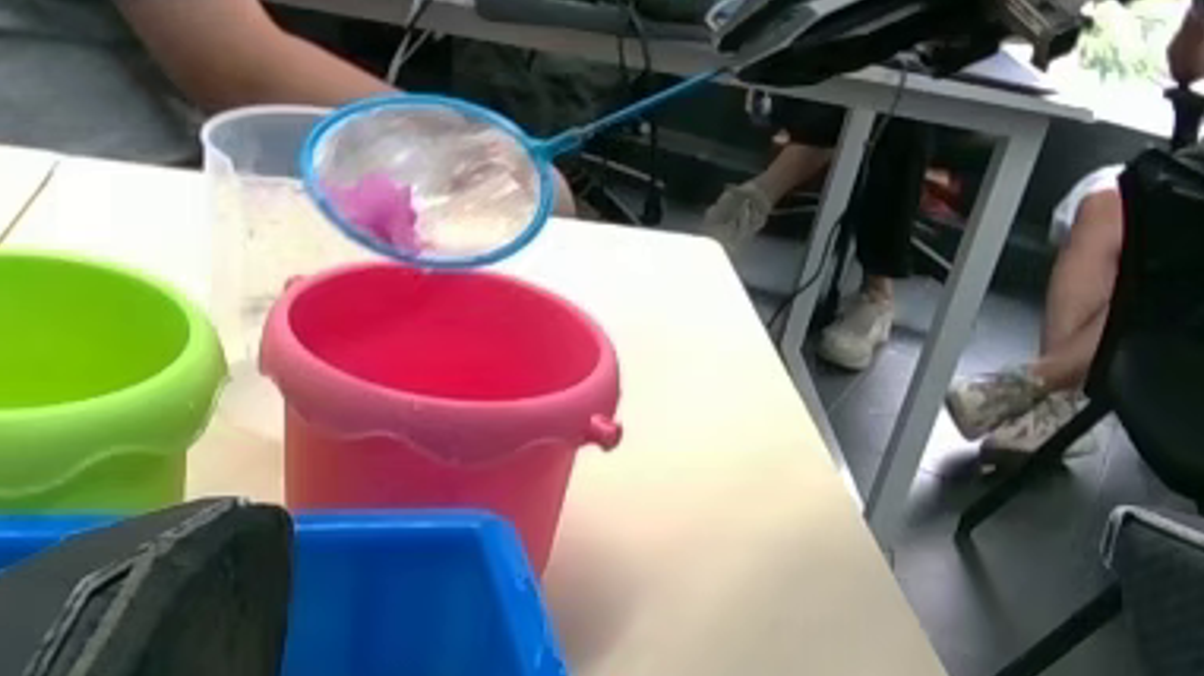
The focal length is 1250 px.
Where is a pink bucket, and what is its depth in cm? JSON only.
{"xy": [402, 412], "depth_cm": 34.9}
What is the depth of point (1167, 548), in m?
0.093
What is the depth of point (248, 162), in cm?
45.4
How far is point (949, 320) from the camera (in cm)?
148.2
